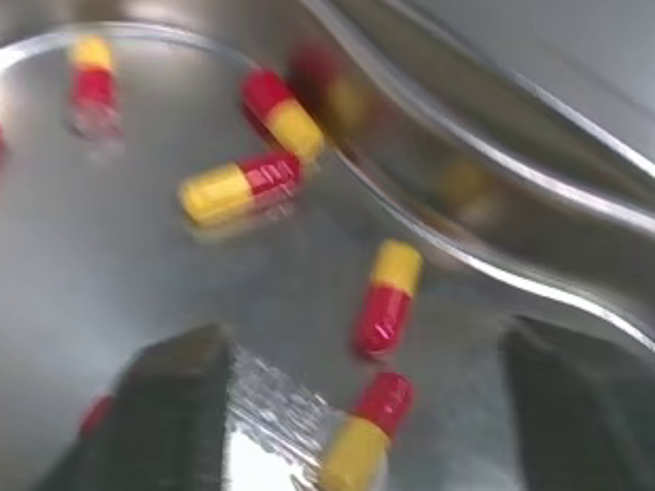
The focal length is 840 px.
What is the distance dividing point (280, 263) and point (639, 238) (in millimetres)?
57

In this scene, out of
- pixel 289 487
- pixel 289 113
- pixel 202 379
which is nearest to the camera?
pixel 202 379

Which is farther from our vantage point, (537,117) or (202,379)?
(537,117)

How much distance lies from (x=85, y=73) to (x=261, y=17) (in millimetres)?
33

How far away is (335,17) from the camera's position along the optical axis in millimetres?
138

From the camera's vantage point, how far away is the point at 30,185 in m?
0.14

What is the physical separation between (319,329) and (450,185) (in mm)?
32

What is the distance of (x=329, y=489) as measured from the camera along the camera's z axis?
126 mm

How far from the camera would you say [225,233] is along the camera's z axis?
0.14 metres

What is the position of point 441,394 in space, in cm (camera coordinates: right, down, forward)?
(1.8, 2.4, 13.4)

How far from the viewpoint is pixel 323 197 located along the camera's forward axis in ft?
0.48

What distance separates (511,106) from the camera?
0.14 metres

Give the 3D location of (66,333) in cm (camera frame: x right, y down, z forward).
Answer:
(-4.2, 1.4, 13.3)

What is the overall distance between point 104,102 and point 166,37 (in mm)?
18

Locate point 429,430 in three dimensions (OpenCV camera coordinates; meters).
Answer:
(0.016, 0.029, 0.131)

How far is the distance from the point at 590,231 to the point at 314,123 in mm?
50

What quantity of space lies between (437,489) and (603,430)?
0.197ft

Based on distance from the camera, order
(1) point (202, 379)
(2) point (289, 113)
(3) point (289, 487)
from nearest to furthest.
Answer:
(1) point (202, 379) < (3) point (289, 487) < (2) point (289, 113)

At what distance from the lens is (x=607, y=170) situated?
0.13 meters

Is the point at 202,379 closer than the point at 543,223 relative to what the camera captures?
Yes

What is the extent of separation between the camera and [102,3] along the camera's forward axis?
14.9 centimetres

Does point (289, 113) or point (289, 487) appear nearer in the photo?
point (289, 487)

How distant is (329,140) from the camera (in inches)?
5.87
